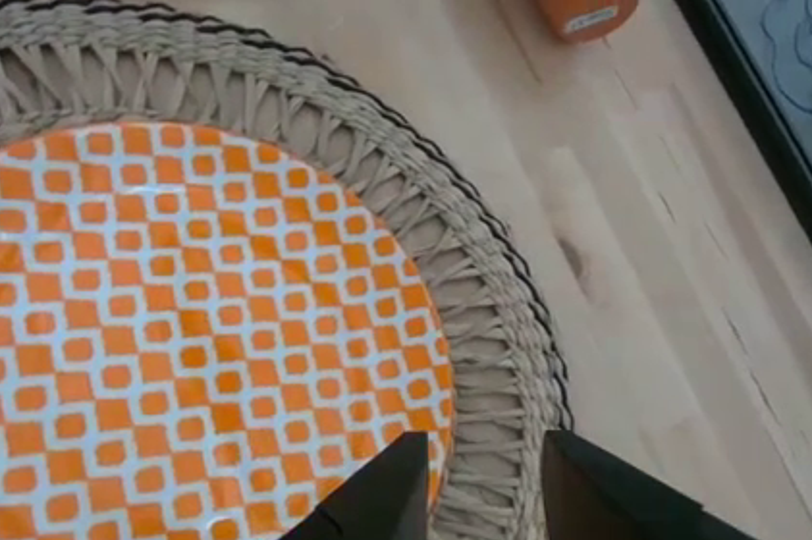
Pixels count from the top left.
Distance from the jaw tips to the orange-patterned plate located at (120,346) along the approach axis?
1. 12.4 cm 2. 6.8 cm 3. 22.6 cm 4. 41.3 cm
1

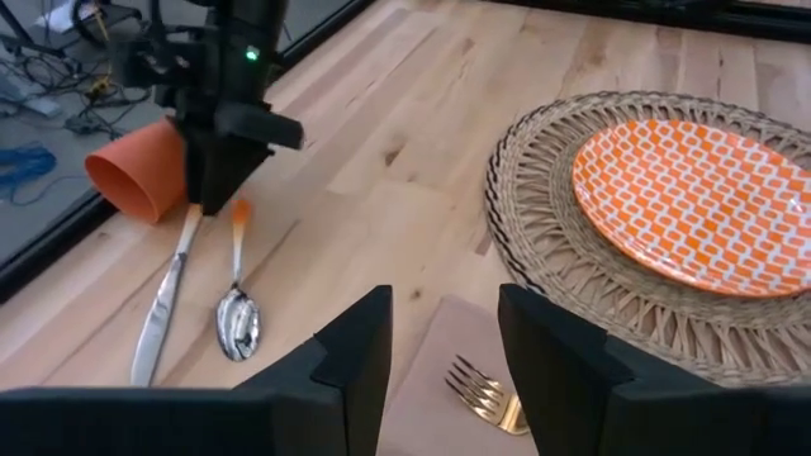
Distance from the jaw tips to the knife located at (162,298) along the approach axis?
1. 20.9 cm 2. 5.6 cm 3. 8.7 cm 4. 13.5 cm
1

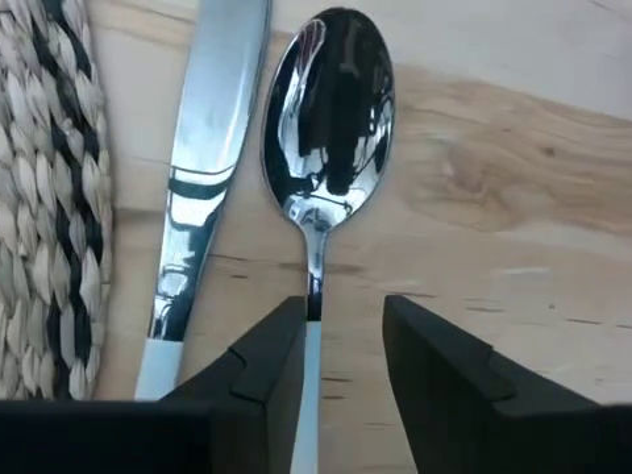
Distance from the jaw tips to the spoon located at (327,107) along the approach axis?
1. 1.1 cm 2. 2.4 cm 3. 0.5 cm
2

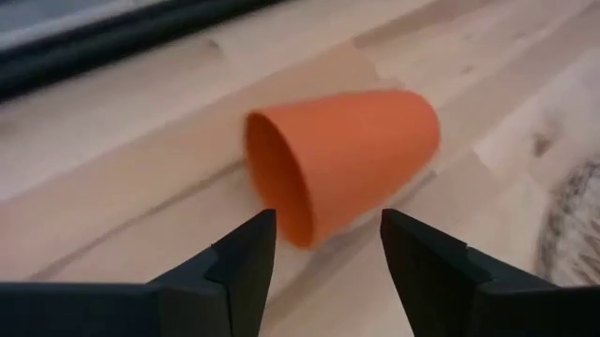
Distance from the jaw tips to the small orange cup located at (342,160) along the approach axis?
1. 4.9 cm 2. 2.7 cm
1

